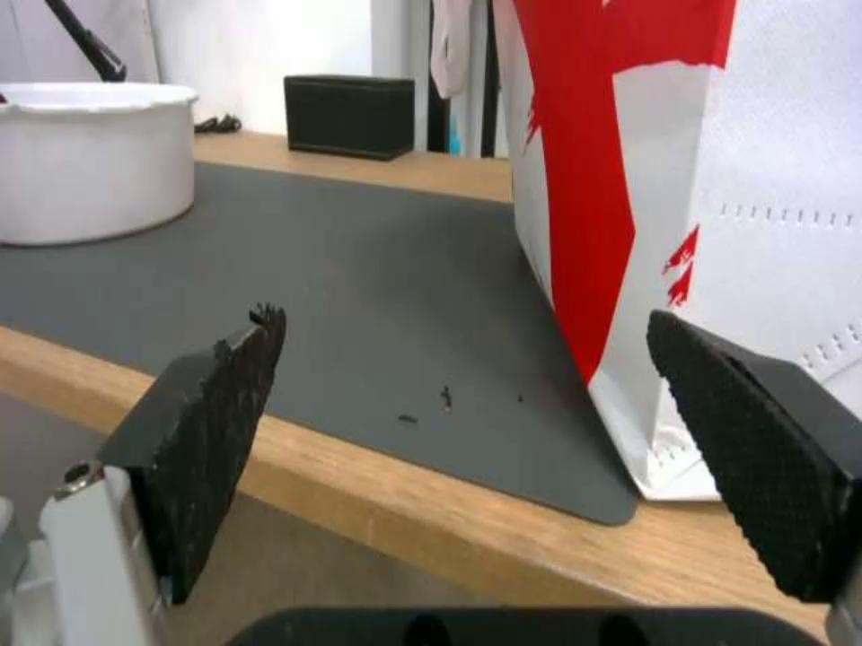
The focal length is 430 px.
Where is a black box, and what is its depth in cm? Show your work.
Pixel: (342, 115)
Endpoints: (286, 114), (413, 120)
Size in pixels = √((413 - 286)² + (120 - 114)²) = 127 px
Physical size ≈ 22.6 cm
Distance from the camera = focal length · physical size / size in pixels = 430 · 22.6 / 127 = 76.5 cm
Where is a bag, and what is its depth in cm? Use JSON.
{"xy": [683, 133], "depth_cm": 15.5}
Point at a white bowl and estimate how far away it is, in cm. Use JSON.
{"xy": [97, 162], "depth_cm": 37.3}
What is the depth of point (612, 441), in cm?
23.0
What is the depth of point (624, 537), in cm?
18.9
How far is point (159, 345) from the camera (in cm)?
30.1
